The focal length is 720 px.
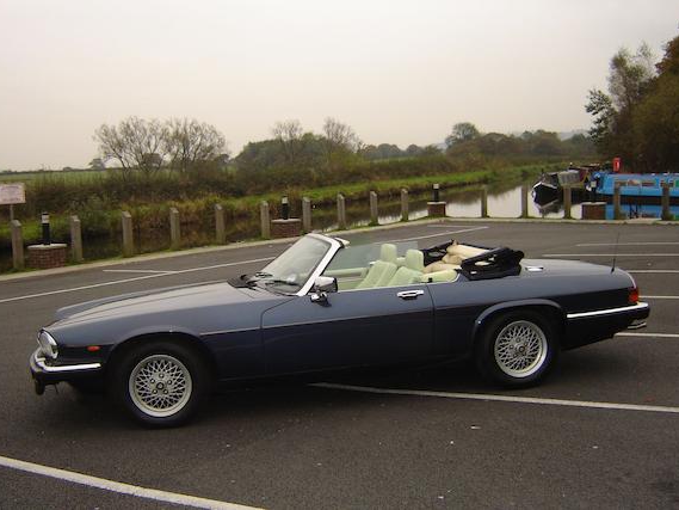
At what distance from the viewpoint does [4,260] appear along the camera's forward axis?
73.4 feet

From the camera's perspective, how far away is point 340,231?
73.8 ft

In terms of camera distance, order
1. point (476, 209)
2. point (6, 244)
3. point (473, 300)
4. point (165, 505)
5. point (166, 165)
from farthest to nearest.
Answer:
point (166, 165)
point (476, 209)
point (6, 244)
point (473, 300)
point (165, 505)

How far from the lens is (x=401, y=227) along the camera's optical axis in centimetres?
2248

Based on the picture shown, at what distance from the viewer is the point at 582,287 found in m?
5.94

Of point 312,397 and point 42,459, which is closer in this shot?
point 42,459

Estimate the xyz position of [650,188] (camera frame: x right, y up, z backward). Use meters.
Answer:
(15.32, 3.29, -35.36)

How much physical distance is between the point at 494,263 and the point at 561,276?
1.87ft

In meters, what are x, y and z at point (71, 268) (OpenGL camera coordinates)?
(-6.10, -0.30, -16.20)

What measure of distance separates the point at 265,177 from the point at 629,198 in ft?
79.4

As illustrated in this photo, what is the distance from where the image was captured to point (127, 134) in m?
46.1

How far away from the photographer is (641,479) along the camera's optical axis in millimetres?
4062

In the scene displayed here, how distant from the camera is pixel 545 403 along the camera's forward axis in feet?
17.9

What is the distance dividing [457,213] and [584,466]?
30419 mm

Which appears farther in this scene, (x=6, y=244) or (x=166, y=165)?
(x=166, y=165)

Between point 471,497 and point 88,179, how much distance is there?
126 feet

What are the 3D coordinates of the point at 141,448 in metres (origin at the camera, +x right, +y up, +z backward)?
(-1.35, -1.32, -4.86)

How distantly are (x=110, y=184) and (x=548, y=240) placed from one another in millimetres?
28832

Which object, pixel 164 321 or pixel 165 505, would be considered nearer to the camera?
pixel 165 505

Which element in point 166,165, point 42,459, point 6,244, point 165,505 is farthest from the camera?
point 166,165

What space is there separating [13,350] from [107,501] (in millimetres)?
4561

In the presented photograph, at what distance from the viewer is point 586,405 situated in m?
5.37

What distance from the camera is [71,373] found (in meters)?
5.01
